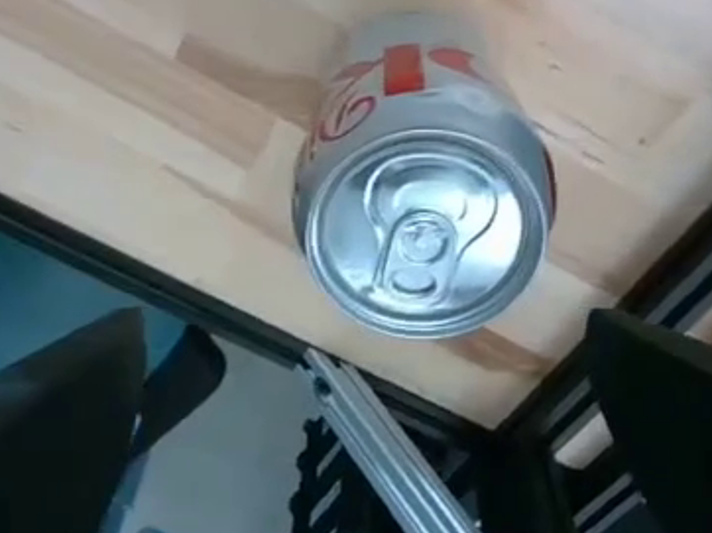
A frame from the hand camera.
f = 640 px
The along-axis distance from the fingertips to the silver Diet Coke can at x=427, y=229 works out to 4.5 cm.
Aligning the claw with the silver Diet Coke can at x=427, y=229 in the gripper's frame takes 1.5 cm to the right and 0.4 cm up.
